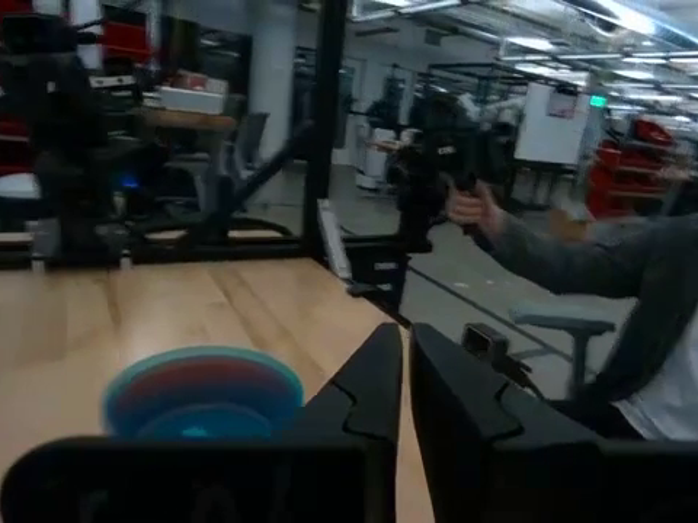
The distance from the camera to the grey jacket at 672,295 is 79.6 centimeters.
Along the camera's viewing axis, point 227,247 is 80.4 centimeters out.
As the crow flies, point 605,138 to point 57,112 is 539.1 centimeters.
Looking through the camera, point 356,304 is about 68.2 centimeters away.
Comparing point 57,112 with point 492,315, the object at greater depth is point 492,315.
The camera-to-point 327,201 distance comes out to 83.2 centimeters.
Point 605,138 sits 484.4 centimeters from the camera.
